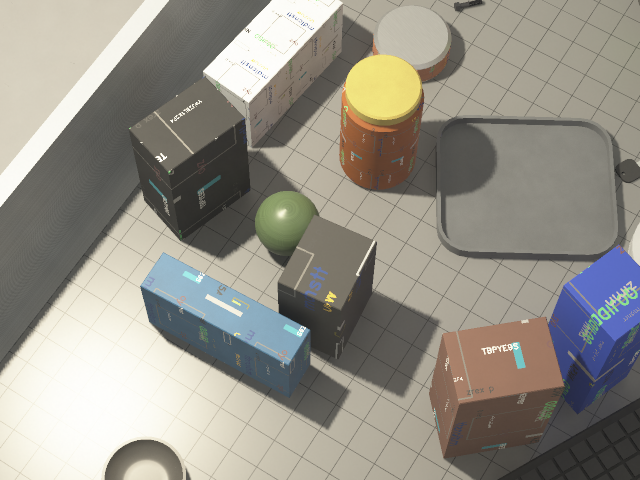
Width of the jar at pixel (x=380, y=121) please. Use metres.

Around 0.08m.

Roughly how long would you say the box at pixel (x=227, y=324) is? Use metres.

Around 0.18m.

